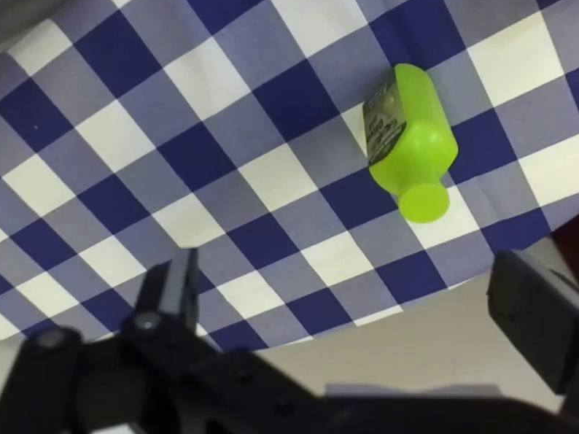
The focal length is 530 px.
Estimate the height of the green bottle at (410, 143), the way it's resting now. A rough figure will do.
In this pose, the height of the green bottle at (410, 143) is 121 mm.
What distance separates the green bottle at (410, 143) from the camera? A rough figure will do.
In this image, the depth of the green bottle at (410, 143) is roughly 260 mm.
